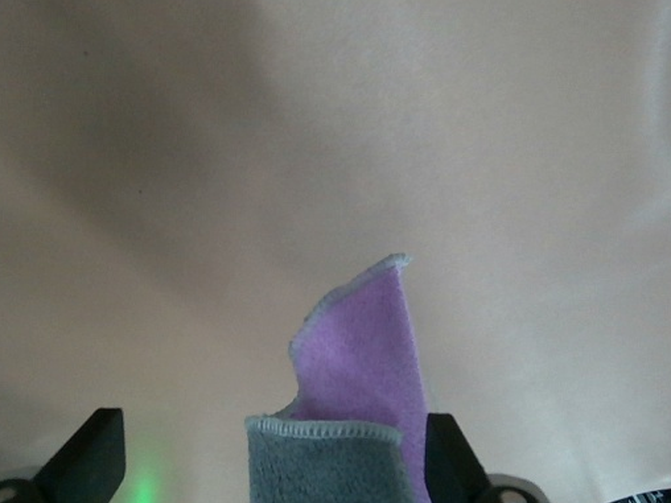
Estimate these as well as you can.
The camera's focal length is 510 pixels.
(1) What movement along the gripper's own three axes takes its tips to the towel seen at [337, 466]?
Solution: right by 0.020 meters, down by 0.013 meters, forward by 0.008 meters
